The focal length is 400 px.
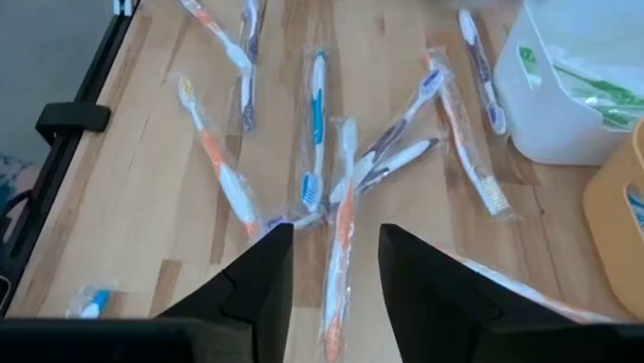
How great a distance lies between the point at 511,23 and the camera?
450 millimetres

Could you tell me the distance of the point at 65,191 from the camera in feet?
1.00

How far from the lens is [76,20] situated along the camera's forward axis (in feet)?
5.21

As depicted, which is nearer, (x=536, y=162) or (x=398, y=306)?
(x=398, y=306)

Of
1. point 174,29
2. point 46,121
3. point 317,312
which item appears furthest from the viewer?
point 174,29

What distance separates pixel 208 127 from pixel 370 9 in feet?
0.78

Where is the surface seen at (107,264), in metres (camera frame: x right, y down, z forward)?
(-0.158, 0.061, 0.282)

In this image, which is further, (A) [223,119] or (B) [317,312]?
(A) [223,119]

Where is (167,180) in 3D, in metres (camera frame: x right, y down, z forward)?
(-0.128, -0.001, 0.319)

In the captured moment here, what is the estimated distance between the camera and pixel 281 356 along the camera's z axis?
0.09 m

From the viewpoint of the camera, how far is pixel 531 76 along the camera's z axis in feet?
1.10

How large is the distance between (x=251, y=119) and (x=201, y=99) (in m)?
0.06

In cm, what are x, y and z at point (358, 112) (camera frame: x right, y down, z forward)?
(3.4, -6.5, 37.2)

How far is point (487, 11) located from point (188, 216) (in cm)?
40.0

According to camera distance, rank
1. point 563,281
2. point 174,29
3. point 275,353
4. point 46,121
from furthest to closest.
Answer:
1. point 174,29
2. point 46,121
3. point 563,281
4. point 275,353

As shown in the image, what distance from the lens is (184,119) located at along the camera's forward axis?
1.152 feet

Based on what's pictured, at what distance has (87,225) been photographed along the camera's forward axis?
0.29 meters

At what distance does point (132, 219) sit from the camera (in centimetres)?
30.0

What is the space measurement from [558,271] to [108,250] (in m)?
0.34

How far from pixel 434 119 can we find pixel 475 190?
7.8 cm

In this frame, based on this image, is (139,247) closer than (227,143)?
Yes

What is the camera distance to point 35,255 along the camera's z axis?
0.919 feet

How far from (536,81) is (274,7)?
0.28m
